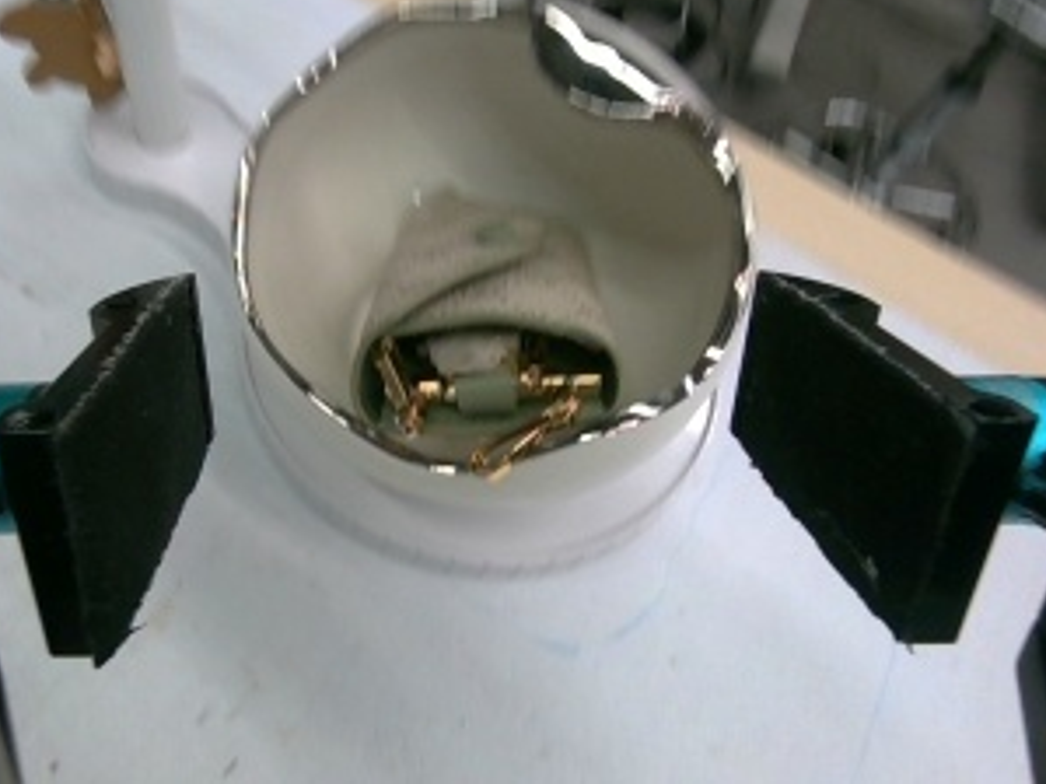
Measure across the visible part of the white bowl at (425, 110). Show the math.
Real span ≈ 15.5 cm
Edges: (495, 1), (495, 565)
Span in the image = 565 - 1 = 564 px
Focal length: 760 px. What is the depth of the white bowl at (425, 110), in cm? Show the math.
Depth = focal length * real span / span in the image = 760 * 15.5 / 564 = 20.9 cm
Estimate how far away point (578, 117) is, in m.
0.20
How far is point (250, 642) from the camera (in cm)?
21.4
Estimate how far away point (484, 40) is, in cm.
20.3
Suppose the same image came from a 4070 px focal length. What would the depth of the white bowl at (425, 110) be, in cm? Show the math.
Depth = focal length * real span / span in the image = 4070 * 15.5 / 564 = 111.9 cm
